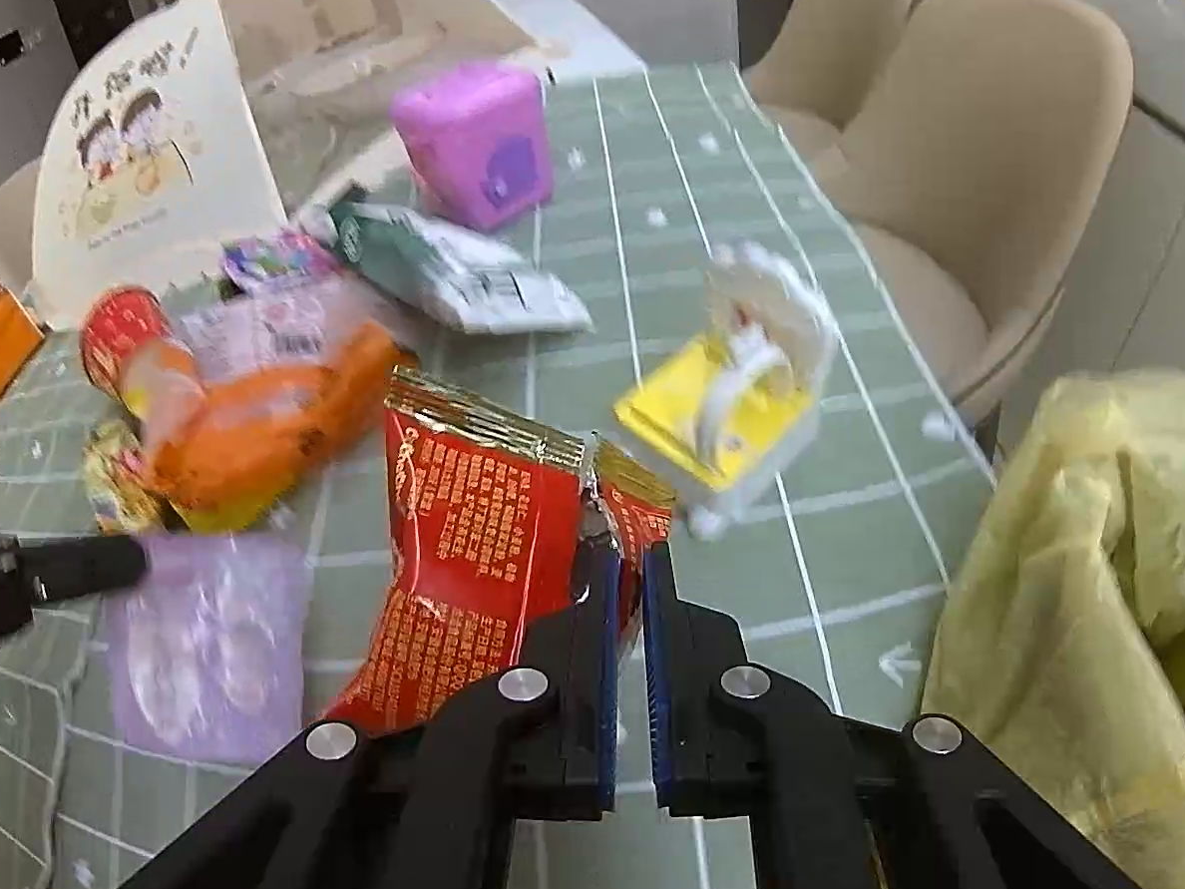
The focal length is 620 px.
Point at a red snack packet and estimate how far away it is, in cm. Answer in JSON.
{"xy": [487, 488], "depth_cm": 12.2}
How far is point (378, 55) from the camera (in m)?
0.59
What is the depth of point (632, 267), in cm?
33.4
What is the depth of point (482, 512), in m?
0.12
